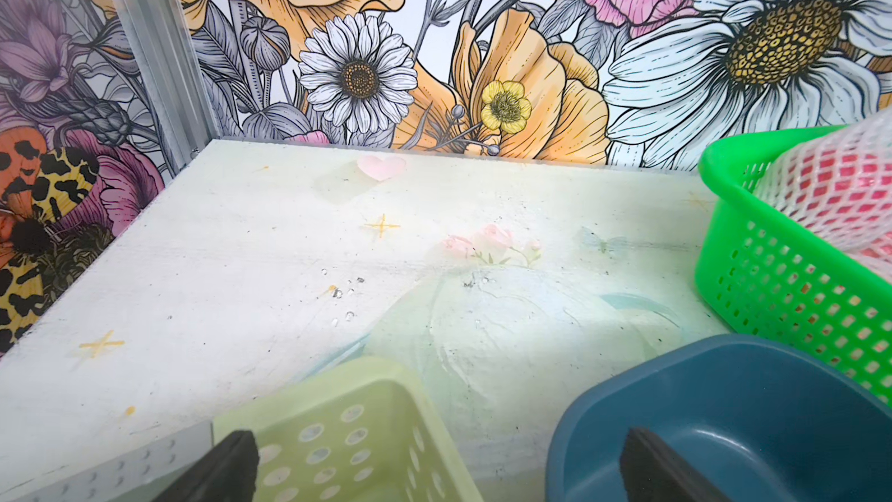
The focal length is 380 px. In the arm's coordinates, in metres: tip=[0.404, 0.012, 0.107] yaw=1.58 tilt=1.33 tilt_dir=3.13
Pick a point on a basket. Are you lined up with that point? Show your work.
Basket: at (786, 288)
Spot straight below the gripper: (436, 496)
Error right in the picture: about 0.196 m
Error up in the picture: about 0.103 m
Picture right, in the arm's axes = (cos(yaw), sin(yaw)) = (cos(1.58), sin(1.58)) = (-0.009, 1.000)
Picture up, in the arm's axes = (-sin(yaw), cos(yaw)) = (-1.000, -0.009)
Move = error right * picture right + error up * picture up = 0.196 * (-0.009, 1.000) + 0.103 * (-1.000, -0.009) = (-0.105, 0.195) m
New position = tip + move = (0.404, 0.012) + (-0.105, 0.195) = (0.299, 0.207) m
Distance to move = sqrt((-0.105)^2 + 0.195^2) = 0.221 m
Lined up (within 0.02 m)? 0.221 >= 0.02, so no
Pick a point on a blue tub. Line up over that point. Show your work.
Blue tub: at (853, 489)
Spot straight below the gripper: (436, 496)
Error right in the picture: about 0.188 m
Error up in the picture: about 0.019 m
Picture right, in the arm's axes = (cos(yaw), sin(yaw)) = (cos(1.58), sin(1.58)) = (-0.009, 1.000)
Picture up, in the arm's axes = (-sin(yaw), cos(yaw)) = (-1.000, -0.009)
Move = error right * picture right + error up * picture up = 0.188 * (-0.009, 1.000) + 0.019 * (-1.000, -0.009) = (-0.021, 0.188) m
New position = tip + move = (0.404, 0.012) + (-0.021, 0.188) = (0.383, 0.200) m
Distance to move = sqrt((-0.021)^2 + 0.188^2) = 0.189 m
Lined up before moving (within 0.02 m)? 0.189 >= 0.02, so no
